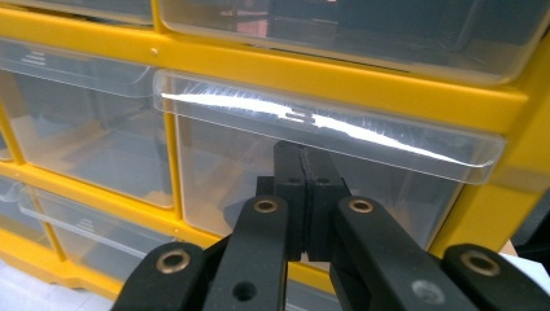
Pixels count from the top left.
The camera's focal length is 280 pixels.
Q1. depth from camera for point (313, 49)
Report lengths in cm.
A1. 8.9

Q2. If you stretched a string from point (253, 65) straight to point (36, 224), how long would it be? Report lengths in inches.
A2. 9.3

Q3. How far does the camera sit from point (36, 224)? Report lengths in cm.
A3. 22.2

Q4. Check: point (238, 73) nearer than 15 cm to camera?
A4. Yes

